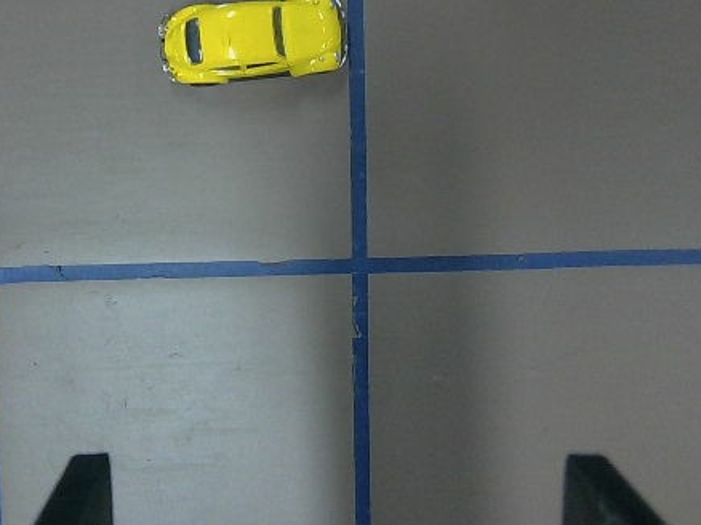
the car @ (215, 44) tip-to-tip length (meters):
0.110
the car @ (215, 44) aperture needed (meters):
0.045
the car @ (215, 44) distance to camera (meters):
0.424
